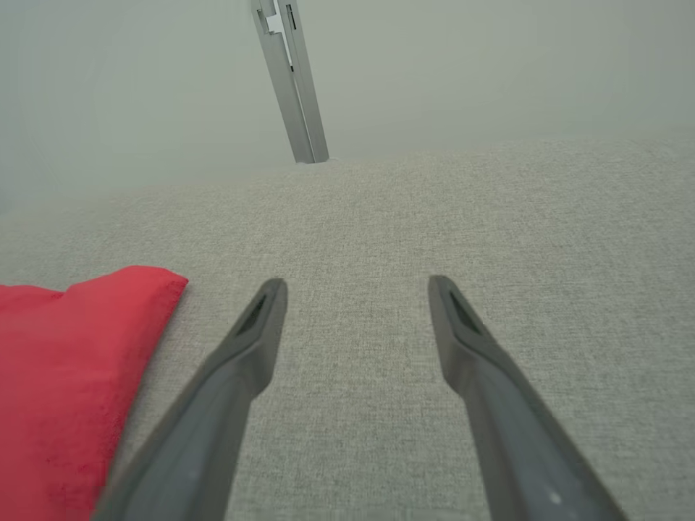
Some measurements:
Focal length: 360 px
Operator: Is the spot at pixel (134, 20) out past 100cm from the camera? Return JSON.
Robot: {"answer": false}
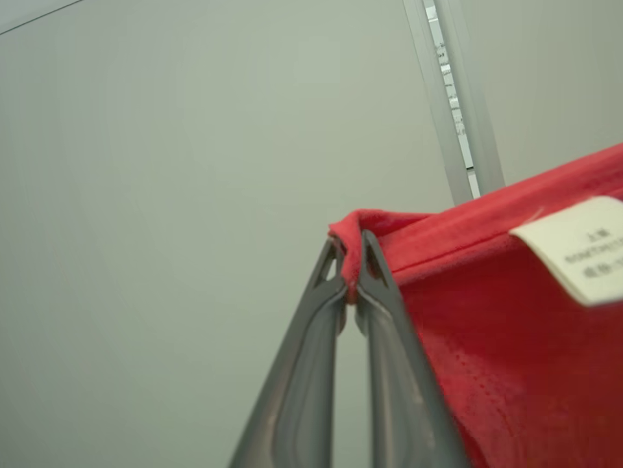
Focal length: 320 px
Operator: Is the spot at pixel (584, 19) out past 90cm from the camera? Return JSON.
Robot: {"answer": false}
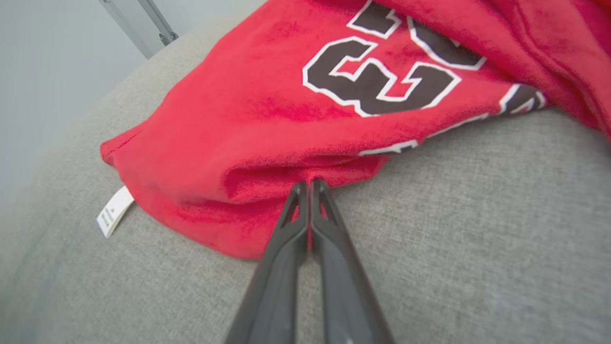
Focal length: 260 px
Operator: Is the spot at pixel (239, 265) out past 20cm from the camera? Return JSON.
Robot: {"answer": false}
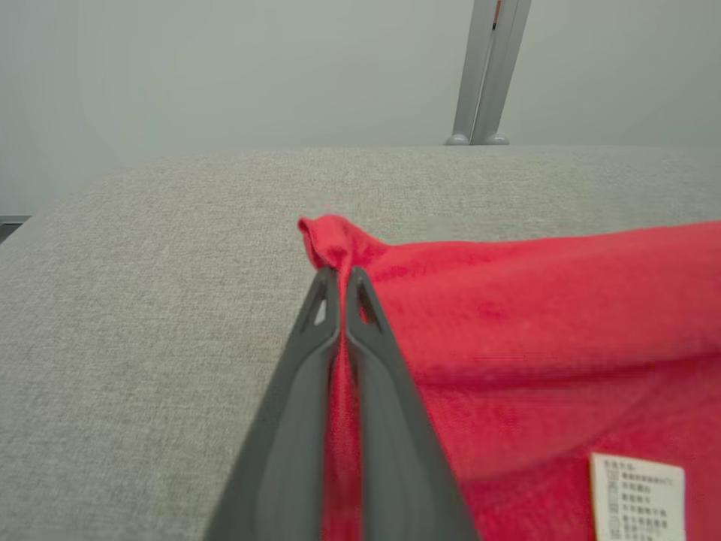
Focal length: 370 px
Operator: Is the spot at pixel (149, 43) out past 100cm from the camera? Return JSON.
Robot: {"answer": false}
